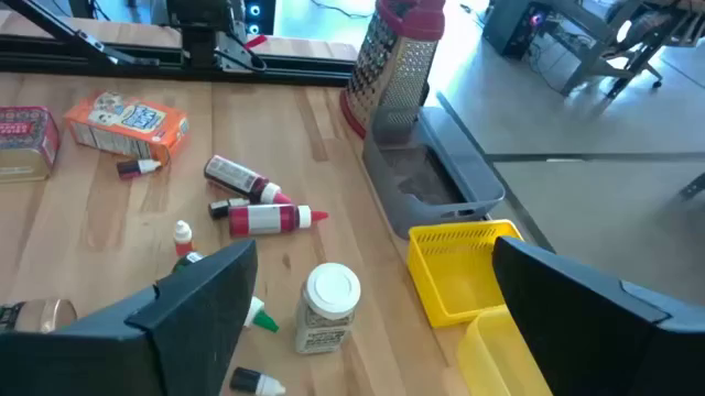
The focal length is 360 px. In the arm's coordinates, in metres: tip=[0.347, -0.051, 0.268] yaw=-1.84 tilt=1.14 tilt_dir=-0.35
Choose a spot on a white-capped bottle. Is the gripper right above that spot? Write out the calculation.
White-capped bottle: pixel (327, 308)
Where the gripper would land: below the image
Error right in the image ≈ 0.002 m
Error up in the image ≈ 0.068 m
Image right, in the arm's axes = (cos(yaw), sin(yaw)) = (cos(-1.84), sin(-1.84)) = (-0.266, -0.964)
Image up, in the arm's axes = (-sin(yaw), cos(yaw)) = (0.964, -0.266)
Move = error right * image right + error up * image up = 0.002 * (-0.266, -0.964) + 0.068 * (0.964, -0.266) = (0.065, -0.020) m
Target = tip + move = (0.347, -0.051) + (0.065, -0.020) = (0.412, -0.071) m
Length of the move = sqrt(0.065^2 + (-0.020)^2) = 0.068 m
Lined up (within 0.02 m)? 0.068 >= 0.02, so no
